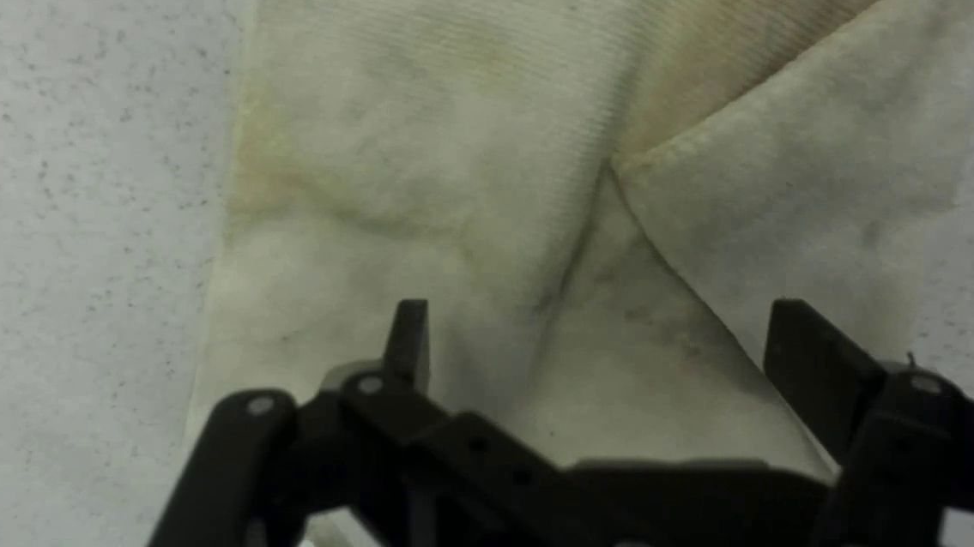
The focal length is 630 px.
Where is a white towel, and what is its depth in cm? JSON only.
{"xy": [655, 112], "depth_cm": 16.5}
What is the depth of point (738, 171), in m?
0.167
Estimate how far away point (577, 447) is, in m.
0.234
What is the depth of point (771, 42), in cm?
15.3
